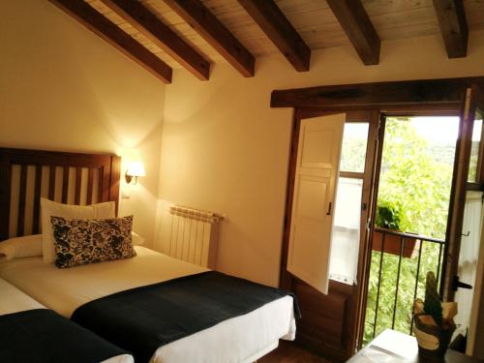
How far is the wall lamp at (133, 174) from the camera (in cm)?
378.9
